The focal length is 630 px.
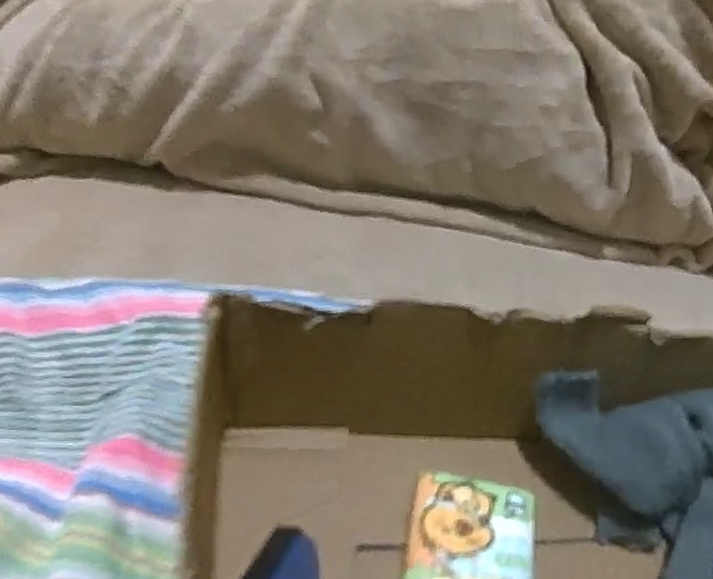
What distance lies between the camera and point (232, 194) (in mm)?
449

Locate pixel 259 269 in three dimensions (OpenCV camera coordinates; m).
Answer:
(-0.061, -0.013, 0.387)

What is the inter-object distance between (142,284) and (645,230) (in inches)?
14.75

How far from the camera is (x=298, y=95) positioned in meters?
0.412

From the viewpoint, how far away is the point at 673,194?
17.16 inches

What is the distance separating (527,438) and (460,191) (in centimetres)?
23.2

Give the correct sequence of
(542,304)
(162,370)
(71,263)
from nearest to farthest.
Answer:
1. (162,370)
2. (71,263)
3. (542,304)

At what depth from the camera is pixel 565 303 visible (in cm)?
40.9

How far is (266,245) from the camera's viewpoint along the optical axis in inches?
16.05

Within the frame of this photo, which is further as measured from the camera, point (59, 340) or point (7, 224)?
point (7, 224)

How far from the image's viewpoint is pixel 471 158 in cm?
43.3

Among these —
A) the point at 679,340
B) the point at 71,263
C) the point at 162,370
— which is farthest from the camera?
the point at 71,263

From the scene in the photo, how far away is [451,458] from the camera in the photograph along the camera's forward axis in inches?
10.05

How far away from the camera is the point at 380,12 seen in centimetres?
41.1

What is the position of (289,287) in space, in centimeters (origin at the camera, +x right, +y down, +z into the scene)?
(-4.1, -0.2, 37.7)

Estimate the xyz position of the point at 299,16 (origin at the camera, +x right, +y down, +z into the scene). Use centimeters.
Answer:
(-4.8, -18.9, 40.4)

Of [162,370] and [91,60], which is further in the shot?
[91,60]

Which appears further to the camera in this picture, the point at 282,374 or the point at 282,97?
the point at 282,97

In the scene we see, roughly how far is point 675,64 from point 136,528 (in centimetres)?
46.0

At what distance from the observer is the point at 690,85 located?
16.11 inches

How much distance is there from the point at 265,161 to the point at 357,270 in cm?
11.3

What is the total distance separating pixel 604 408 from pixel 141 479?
0.198 metres

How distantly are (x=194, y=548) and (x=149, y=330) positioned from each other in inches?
5.52
